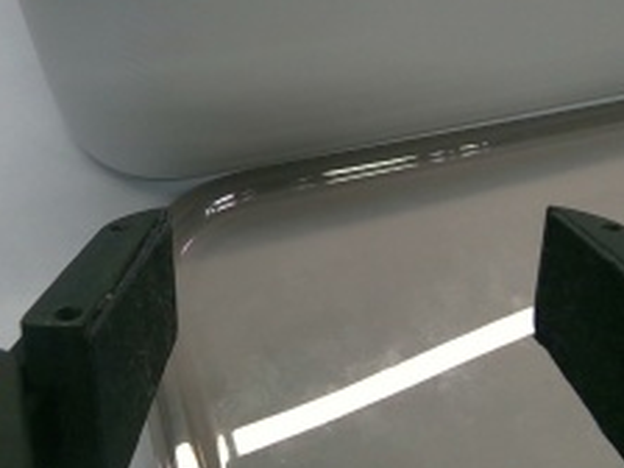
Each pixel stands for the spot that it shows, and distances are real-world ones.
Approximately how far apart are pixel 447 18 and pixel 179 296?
9.3 centimetres

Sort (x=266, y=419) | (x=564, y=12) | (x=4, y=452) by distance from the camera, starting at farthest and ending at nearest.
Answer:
(x=564, y=12), (x=266, y=419), (x=4, y=452)

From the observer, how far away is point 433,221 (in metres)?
0.173

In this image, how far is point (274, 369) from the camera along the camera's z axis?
14.2cm

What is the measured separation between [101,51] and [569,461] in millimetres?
137

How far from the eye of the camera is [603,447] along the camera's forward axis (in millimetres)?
144

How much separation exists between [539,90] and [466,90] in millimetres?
30

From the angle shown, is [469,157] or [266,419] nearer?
[266,419]

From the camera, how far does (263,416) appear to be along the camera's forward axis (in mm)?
135

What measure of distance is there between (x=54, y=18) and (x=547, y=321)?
109 millimetres

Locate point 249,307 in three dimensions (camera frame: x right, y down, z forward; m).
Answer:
(-0.016, 0.018, 0.149)

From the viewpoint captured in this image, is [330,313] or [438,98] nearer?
[330,313]

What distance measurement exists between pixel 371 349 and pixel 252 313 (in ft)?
0.100

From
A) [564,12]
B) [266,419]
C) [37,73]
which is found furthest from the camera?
[37,73]

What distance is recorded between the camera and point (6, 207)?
0.154 meters

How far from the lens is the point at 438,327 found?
6.08 inches

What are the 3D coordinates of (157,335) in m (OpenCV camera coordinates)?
(-0.023, 0.015, 0.088)

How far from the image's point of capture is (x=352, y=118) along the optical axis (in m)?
0.166

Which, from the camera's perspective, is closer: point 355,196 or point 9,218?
point 9,218

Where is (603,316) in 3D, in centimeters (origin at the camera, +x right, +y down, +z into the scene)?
(3.9, 1.1, 8.3)

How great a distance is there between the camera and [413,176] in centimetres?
18.1

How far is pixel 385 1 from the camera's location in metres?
0.132
